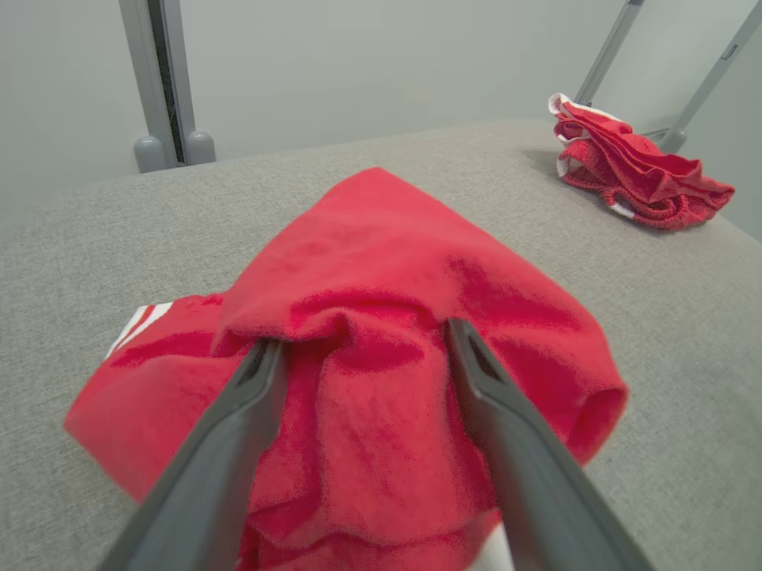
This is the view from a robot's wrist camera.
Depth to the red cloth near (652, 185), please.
13.1 in

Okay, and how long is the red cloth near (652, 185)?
6.9 in

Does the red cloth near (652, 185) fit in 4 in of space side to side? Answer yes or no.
yes

